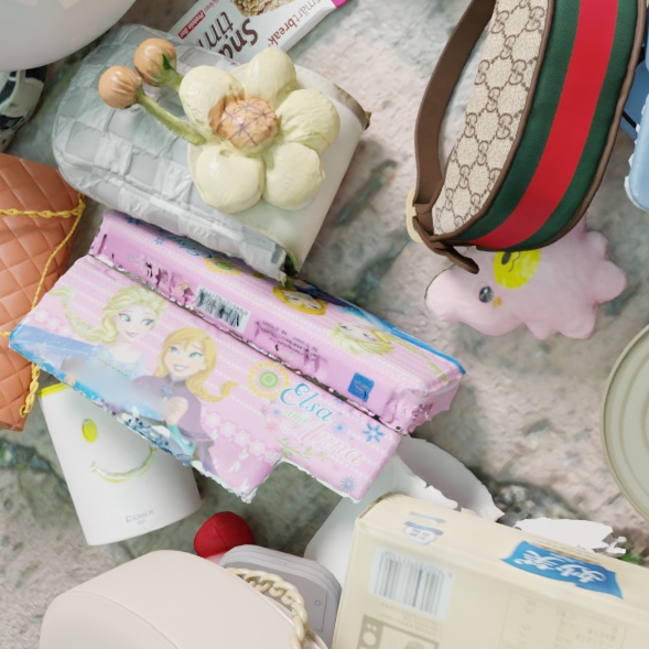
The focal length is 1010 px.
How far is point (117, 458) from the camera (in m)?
0.62
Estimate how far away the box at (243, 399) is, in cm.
57.6
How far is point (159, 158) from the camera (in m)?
0.52
